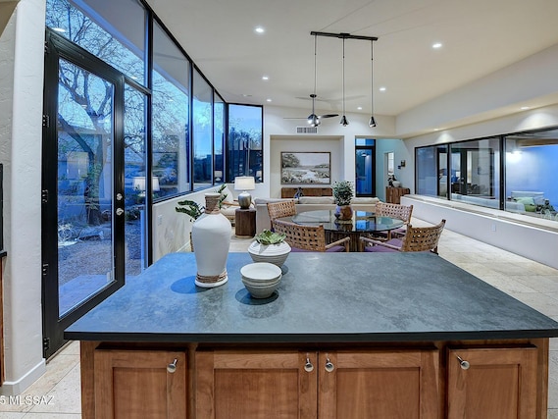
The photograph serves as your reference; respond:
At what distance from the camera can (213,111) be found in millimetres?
8241

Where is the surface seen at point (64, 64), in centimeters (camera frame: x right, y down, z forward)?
(-166, -112, 259)

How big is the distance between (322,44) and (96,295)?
176 inches

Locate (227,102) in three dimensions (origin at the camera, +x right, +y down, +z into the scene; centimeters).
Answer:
(-146, -301, 935)

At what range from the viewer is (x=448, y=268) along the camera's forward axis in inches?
67.8

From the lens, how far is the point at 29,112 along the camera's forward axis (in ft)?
6.80

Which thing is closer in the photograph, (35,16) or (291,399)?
(291,399)

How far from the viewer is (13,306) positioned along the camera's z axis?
78.9 inches

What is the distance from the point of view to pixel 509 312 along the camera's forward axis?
1.16 m

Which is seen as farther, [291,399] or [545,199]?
[545,199]

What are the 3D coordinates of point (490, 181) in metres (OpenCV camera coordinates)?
(4.37, -0.59, 6.77)

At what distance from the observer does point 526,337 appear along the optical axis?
3.39ft

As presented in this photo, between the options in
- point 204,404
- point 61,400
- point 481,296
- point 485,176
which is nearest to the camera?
point 204,404

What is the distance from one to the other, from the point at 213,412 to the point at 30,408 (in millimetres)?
1593

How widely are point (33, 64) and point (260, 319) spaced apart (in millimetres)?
2180

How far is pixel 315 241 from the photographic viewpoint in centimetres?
303

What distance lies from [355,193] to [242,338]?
11425mm

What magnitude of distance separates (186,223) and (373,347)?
520 centimetres

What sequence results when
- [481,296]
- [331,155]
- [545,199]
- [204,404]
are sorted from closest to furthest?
1. [204,404]
2. [481,296]
3. [545,199]
4. [331,155]

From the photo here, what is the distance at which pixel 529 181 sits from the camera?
227 inches

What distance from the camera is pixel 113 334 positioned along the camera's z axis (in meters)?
1.04

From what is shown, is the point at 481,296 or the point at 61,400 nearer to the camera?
the point at 481,296

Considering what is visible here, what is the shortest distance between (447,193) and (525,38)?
15.9 feet
